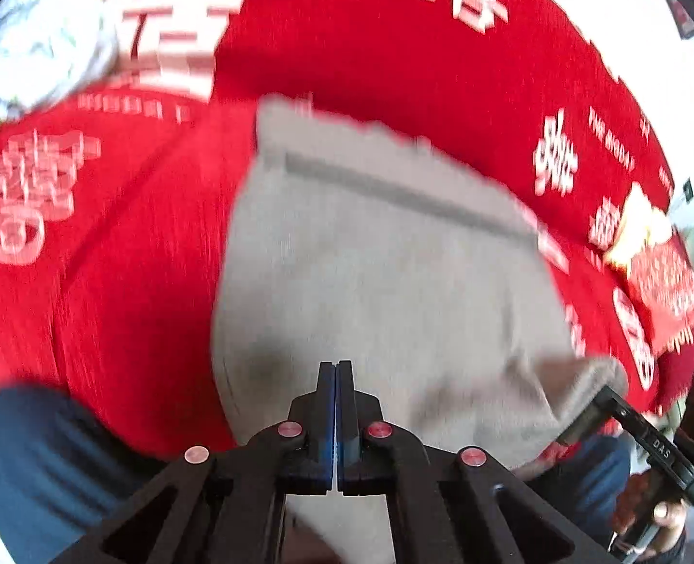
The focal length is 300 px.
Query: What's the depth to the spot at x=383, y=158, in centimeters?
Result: The spot at x=383, y=158 is at a depth of 37.6 centimeters.
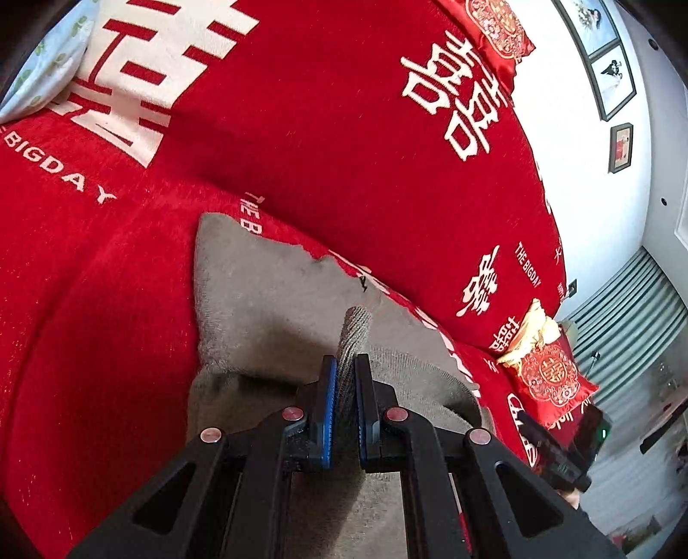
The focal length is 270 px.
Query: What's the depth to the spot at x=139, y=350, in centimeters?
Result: The spot at x=139, y=350 is at a depth of 12.3 centimeters.
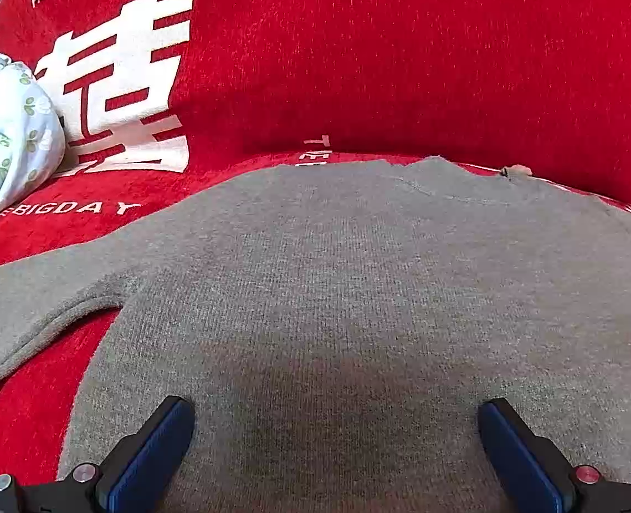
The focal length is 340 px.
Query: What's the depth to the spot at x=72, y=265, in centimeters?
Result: The spot at x=72, y=265 is at a depth of 21.0 centimeters.
